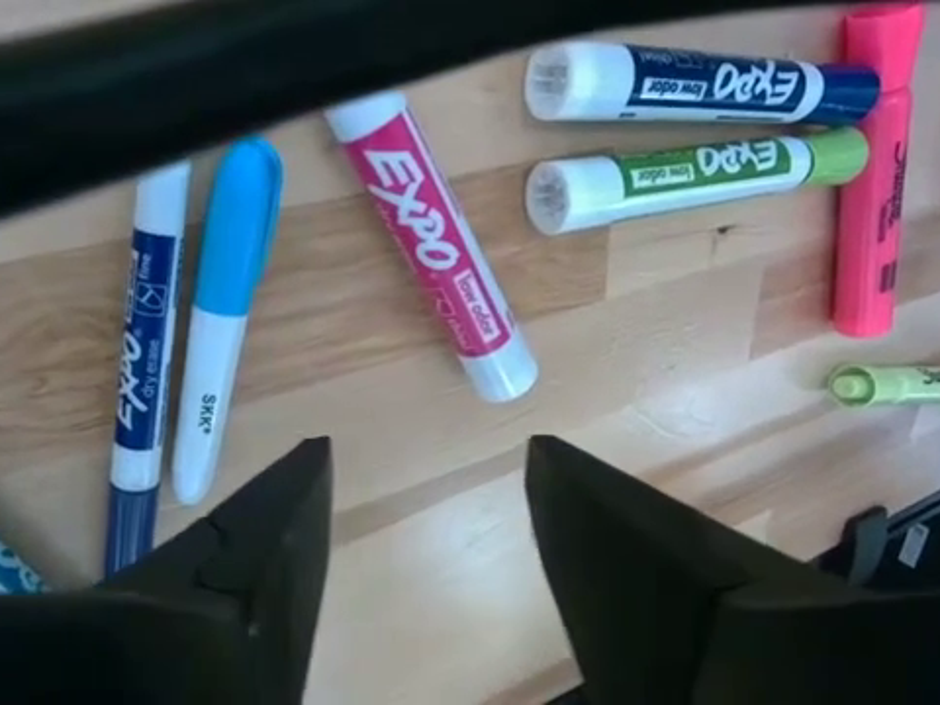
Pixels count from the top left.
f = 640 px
width of the blue-capped marker at pixel (241,222) in scene: 1.2 centimeters.
deeper object, the yellow-capped marker at pixel (868,384) vs the blue-capped marker at pixel (241,222): The yellow-capped marker.
max dimension of the blue-capped marker at pixel (241,222): 8.6 centimeters.
